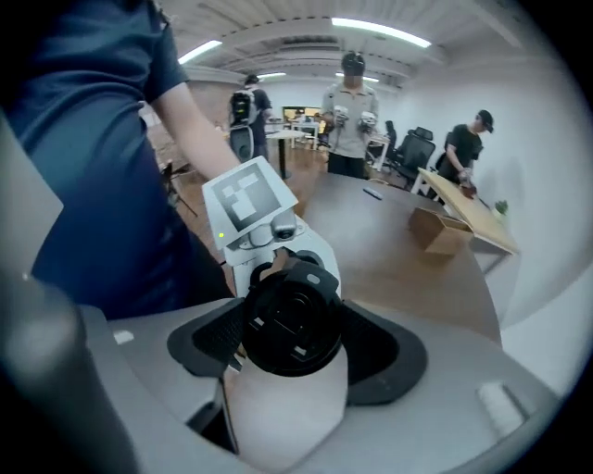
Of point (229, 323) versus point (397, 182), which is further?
point (397, 182)

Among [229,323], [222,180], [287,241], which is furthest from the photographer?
[287,241]

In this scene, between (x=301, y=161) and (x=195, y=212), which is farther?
(x=301, y=161)

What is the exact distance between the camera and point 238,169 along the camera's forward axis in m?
0.12

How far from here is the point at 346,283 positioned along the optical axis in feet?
0.99

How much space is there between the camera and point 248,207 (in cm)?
12.8

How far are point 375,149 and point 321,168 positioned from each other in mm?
1390

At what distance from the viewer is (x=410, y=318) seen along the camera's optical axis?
0.23 metres

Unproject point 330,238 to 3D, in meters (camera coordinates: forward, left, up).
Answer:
(0.398, -0.105, -0.021)

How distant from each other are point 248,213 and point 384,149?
366.1 centimetres

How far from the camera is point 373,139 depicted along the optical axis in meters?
2.38

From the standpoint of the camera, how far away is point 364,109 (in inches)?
28.24

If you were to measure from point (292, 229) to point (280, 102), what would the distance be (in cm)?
605.5

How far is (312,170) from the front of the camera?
272.6 centimetres

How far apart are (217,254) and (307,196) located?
144.0 centimetres

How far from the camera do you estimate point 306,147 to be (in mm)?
4033

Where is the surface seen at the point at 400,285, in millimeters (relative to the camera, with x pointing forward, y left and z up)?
(291, -271, -139)
